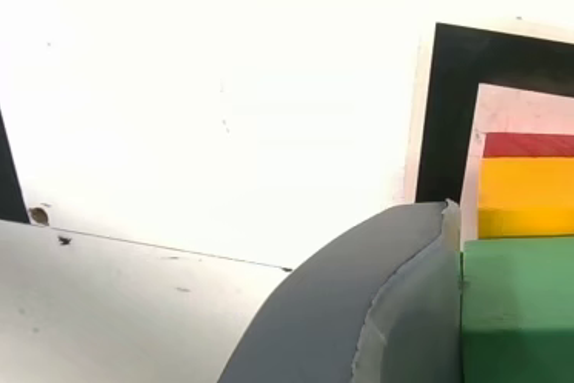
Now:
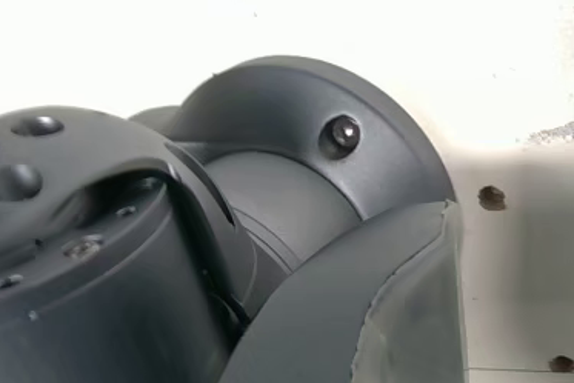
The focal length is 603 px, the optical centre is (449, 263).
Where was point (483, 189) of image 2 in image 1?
out of view
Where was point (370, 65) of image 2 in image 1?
out of view
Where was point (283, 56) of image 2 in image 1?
out of view
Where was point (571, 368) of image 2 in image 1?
out of view
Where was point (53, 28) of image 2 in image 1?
out of view
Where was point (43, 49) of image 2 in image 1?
out of view
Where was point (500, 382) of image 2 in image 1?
out of view
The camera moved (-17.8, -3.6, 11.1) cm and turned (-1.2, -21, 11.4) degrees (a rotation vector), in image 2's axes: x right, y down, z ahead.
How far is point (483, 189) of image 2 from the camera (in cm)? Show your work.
In image 1: out of view, so can't triangulate
Depth ≈ 19.1 cm
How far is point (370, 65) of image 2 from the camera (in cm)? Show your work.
In image 1: out of view, so can't triangulate
Depth ≈ 17.9 cm
